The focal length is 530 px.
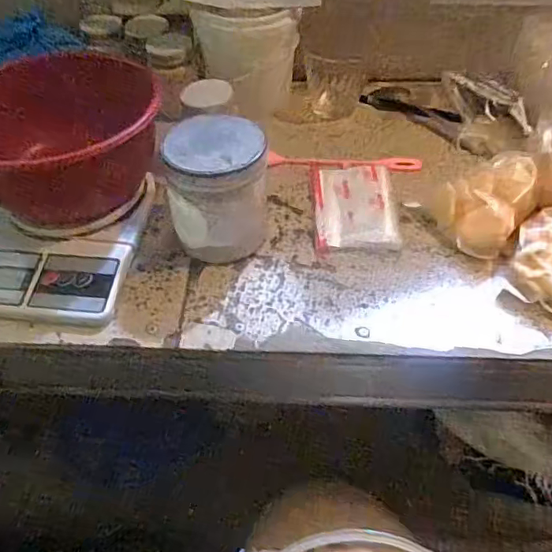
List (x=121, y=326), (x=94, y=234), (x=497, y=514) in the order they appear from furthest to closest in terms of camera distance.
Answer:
1. (x=497, y=514)
2. (x=94, y=234)
3. (x=121, y=326)

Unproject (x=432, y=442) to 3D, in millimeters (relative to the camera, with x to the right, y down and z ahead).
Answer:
(218, 233, 761)

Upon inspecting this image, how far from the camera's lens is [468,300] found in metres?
0.464

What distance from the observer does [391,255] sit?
0.496 metres

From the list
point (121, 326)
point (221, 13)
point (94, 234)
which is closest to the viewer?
point (121, 326)

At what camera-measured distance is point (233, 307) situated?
1.497 ft

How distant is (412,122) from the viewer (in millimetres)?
640

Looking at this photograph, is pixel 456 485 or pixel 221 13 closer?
pixel 221 13

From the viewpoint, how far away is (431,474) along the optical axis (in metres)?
0.754

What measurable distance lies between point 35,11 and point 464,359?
1.917 feet

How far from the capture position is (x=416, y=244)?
19.85 inches

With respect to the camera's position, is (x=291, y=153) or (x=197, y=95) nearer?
(x=197, y=95)

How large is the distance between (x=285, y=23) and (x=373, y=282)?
1.003 feet

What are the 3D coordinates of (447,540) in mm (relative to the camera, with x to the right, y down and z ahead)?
(228, 353, 731)

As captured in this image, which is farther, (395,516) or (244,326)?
(395,516)

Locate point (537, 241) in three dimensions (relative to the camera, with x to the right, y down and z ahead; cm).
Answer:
(22.0, -3.0, 45.8)

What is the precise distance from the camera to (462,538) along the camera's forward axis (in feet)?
2.383

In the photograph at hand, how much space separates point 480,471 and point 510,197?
0.424 meters

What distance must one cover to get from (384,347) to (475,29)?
1.461ft

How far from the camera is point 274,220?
20.81 inches

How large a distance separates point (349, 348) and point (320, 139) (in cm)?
29.1

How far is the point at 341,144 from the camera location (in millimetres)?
618

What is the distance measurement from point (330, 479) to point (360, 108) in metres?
0.505
